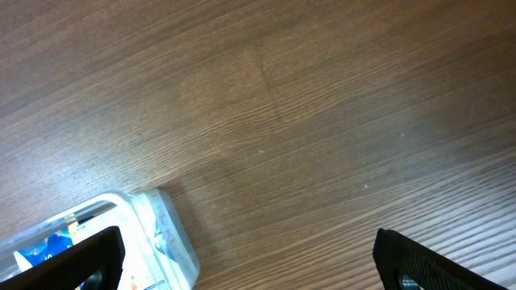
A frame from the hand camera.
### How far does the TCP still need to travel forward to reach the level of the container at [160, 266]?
about 10.5 centimeters

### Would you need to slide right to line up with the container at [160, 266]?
no

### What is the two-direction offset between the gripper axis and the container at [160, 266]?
9.2 centimeters to the left; 13.9 centimeters down

